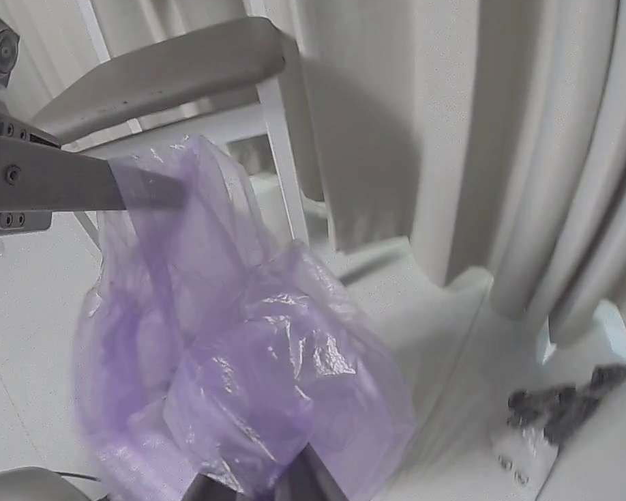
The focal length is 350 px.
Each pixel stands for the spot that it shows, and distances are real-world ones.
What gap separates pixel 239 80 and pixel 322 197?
1.516 ft

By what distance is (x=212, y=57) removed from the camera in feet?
1.229

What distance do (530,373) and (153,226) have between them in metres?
0.607

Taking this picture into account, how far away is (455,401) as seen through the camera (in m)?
0.503

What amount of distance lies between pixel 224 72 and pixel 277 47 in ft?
0.247

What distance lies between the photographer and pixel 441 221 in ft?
1.742

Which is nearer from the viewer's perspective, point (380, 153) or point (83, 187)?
point (83, 187)

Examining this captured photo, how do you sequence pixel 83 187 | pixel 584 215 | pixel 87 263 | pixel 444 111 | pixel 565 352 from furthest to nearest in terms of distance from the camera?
pixel 87 263 → pixel 565 352 → pixel 444 111 → pixel 584 215 → pixel 83 187

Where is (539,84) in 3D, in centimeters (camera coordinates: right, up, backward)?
(28.3, 19.7, -37.4)

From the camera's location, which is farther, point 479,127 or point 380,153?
point 380,153

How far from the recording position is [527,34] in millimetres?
347

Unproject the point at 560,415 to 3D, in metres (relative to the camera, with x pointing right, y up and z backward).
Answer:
(0.283, -0.182, -0.336)

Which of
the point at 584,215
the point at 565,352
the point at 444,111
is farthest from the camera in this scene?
the point at 565,352

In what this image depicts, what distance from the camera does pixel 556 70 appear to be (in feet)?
1.022

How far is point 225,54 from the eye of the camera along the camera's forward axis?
373 millimetres

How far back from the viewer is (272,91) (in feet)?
1.244

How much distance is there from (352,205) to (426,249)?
5.98 inches

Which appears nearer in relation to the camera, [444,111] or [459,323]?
[444,111]

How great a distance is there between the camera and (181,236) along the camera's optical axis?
0.341 feet

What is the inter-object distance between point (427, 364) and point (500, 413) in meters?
0.137

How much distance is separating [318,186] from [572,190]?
507 millimetres

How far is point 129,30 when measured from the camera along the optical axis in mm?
692

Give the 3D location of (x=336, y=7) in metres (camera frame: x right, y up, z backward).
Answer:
(0.038, 0.309, -0.397)
